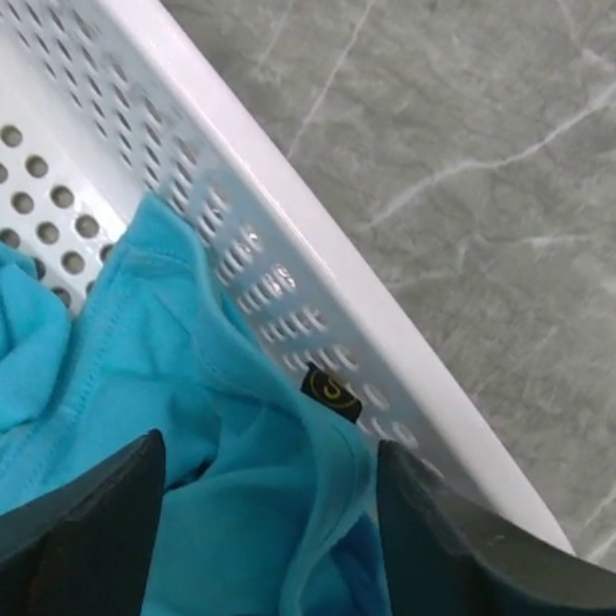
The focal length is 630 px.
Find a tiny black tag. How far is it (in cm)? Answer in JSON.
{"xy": [319, 385], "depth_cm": 15.7}
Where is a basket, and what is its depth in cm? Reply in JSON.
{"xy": [44, 106], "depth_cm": 19.3}
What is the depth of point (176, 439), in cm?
18.4
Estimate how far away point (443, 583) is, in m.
0.084
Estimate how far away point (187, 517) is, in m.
0.164
